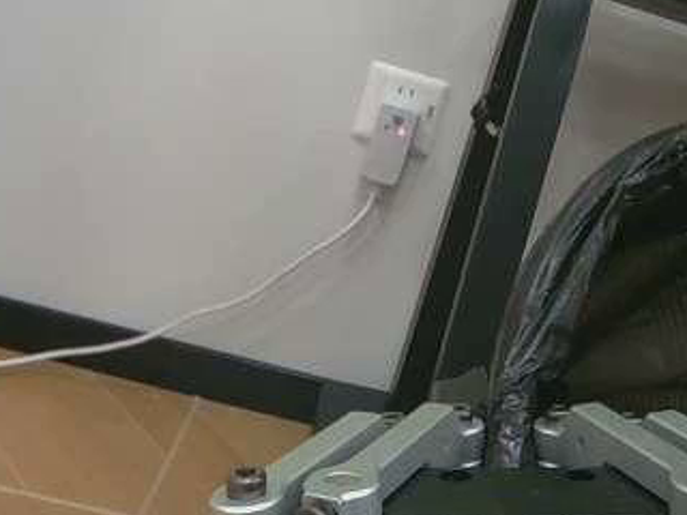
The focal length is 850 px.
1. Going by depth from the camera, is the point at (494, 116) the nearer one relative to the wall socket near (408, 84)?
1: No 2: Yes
2
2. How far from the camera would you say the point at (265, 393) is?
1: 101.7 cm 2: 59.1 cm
1
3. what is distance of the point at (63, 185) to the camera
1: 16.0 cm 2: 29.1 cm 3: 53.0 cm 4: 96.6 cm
4
